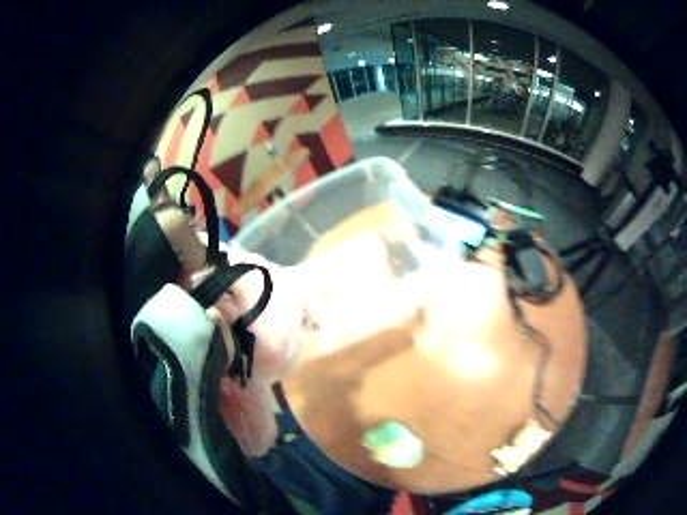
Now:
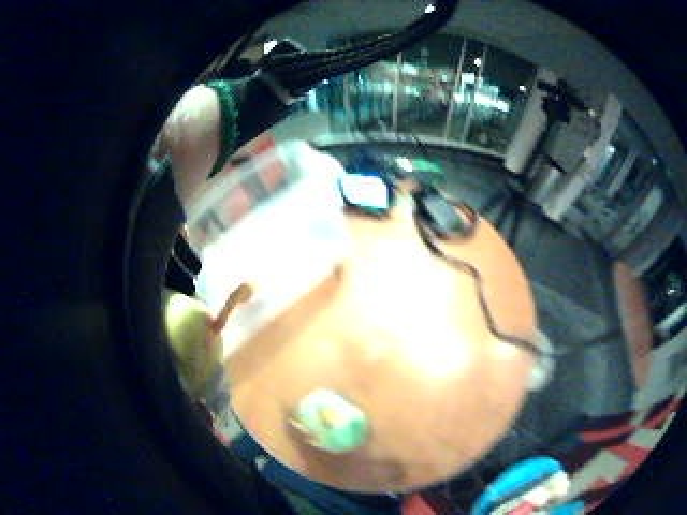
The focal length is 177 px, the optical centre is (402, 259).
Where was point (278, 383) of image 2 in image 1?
[343, 400]
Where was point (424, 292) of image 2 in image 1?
[495, 350]
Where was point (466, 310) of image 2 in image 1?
[525, 372]
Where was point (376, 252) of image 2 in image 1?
[460, 299]
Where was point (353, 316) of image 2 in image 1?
[427, 361]
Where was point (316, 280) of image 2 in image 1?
[396, 318]
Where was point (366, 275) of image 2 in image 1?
[446, 323]
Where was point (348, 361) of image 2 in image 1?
[414, 397]
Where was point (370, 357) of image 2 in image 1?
[434, 398]
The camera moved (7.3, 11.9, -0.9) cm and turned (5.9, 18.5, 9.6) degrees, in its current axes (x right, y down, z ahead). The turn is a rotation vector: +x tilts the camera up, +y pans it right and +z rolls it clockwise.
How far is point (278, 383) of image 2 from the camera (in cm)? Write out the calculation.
Same point in image 1: (343, 400)
Lens distortion: too large to triangulate
Depth by eye ≈ 20.3 cm
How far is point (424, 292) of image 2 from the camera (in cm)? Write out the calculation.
Same point in image 1: (495, 350)
Lens distortion: too large to triangulate
Depth by eye ≈ 31.1 cm
